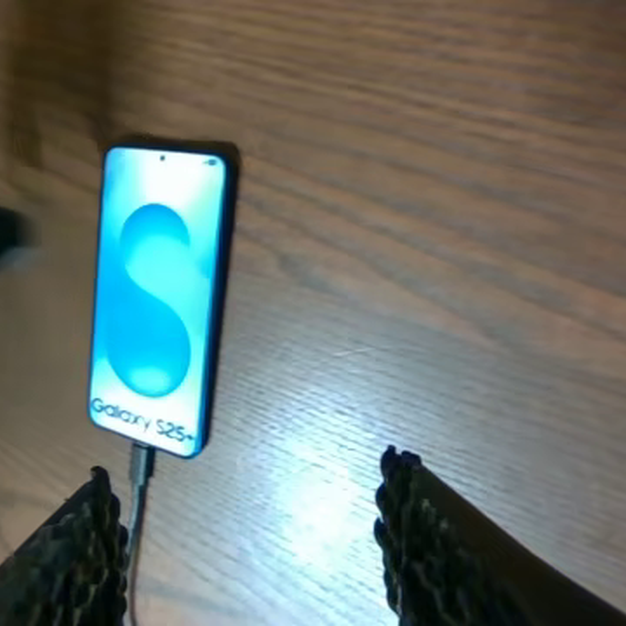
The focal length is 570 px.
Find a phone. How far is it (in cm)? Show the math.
Pixel: (169, 188)
Edges: (148, 444), (173, 141)
Apparent span = sqrt((173 - 148)^2 + (444 - 141)^2) = 304 px
Actual span: about 16.0 cm
Depth = focal length * actual span / apparent span = 570 * 16.0 / 304 = 30.0 cm
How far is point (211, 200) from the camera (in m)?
0.268
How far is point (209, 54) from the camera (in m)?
0.268
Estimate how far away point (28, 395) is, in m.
0.355
